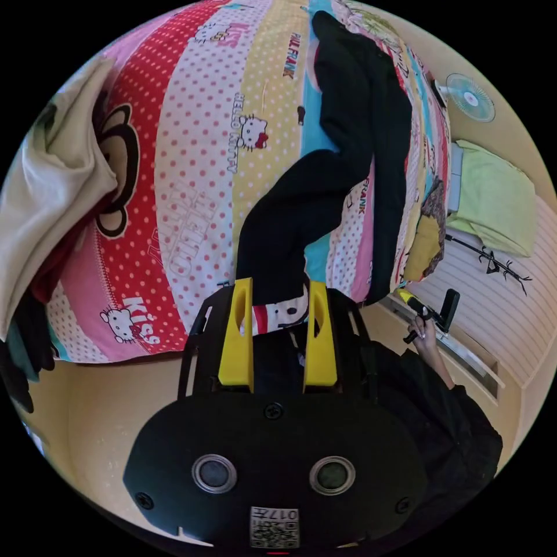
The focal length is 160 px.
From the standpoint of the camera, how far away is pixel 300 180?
0.24 meters

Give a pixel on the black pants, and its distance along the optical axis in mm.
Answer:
(348, 145), 237 mm

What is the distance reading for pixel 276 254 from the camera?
275 mm

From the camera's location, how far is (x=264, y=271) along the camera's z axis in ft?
0.91

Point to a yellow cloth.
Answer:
[426, 243]

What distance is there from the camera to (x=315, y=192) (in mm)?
255

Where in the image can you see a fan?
[470,96]

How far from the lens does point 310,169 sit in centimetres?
23.4

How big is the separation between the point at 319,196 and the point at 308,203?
0.089ft

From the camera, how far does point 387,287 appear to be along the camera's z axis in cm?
53.6

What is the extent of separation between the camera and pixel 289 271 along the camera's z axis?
30.4 cm

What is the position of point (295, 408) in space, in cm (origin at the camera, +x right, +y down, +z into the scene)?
(0.5, 4.3, 4.7)

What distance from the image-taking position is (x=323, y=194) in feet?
0.87

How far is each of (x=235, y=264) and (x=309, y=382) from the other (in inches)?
8.92

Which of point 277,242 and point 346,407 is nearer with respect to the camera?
point 346,407

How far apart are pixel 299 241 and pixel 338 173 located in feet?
0.50

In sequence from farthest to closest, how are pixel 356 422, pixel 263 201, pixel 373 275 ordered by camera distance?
pixel 373 275
pixel 263 201
pixel 356 422

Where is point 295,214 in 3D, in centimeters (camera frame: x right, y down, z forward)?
(2.3, -11.8, 26.2)

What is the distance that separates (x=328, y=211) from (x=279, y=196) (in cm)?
10.5

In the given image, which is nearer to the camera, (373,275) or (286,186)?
(286,186)
